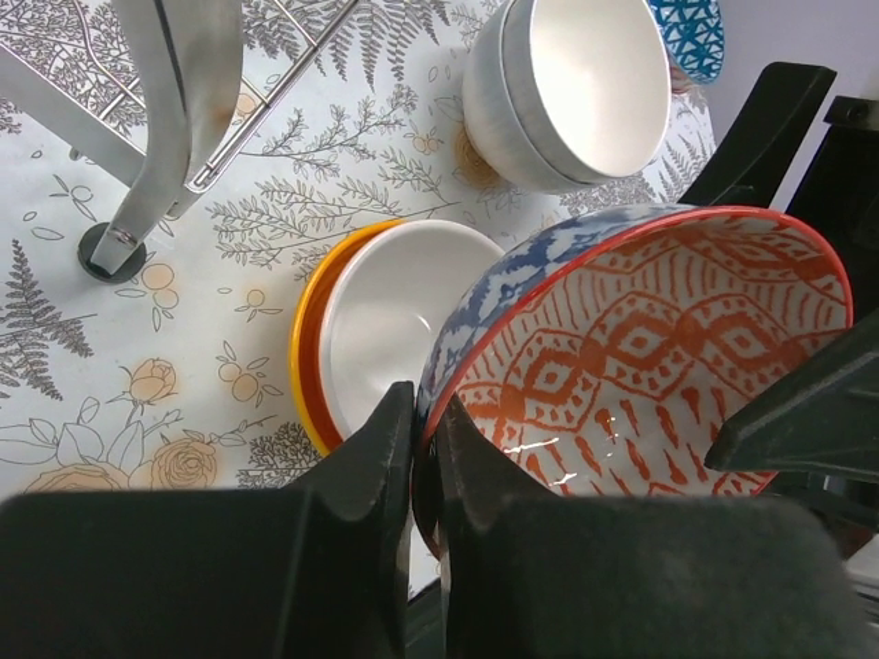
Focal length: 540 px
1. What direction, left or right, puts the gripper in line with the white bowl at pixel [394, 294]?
left
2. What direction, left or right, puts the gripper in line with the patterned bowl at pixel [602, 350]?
right
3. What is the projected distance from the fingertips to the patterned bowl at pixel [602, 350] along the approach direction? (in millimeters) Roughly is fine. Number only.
24
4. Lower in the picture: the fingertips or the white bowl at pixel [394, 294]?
the fingertips
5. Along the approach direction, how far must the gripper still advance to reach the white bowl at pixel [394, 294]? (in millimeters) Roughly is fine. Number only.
111
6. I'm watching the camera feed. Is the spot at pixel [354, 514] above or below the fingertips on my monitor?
below
